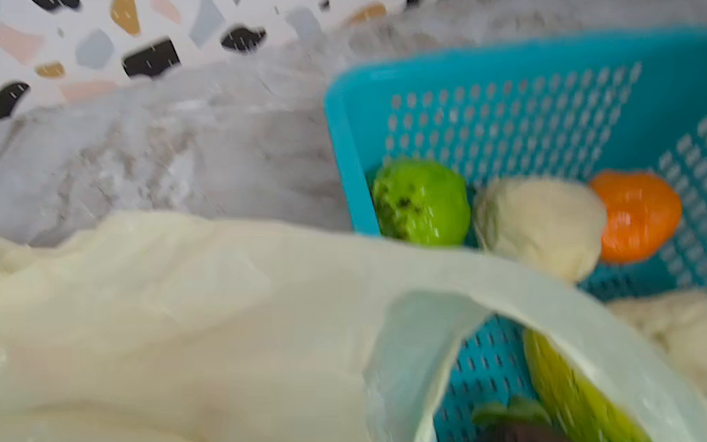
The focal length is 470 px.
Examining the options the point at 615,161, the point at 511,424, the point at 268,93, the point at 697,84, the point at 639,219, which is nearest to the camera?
the point at 511,424

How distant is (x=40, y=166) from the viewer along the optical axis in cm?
39.0

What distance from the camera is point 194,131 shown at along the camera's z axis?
1.428ft

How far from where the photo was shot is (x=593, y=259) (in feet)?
1.115

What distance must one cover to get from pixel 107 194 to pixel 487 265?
1.106 ft

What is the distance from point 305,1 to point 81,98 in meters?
0.250

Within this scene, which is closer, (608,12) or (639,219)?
(639,219)

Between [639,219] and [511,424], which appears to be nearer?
[511,424]

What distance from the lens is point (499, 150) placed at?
0.394m

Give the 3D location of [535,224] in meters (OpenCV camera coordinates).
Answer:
(0.107, 0.006, 0.328)

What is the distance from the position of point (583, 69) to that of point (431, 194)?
130 mm

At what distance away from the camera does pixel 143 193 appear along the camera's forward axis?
0.385 metres

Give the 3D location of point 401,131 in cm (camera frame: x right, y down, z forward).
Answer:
(2.8, -5.4, 36.0)

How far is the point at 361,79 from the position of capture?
0.328m

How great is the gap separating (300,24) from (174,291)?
41.9 cm

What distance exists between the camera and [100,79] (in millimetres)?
469

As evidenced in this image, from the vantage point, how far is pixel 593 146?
0.413 m

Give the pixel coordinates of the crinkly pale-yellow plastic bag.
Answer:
(159,351)
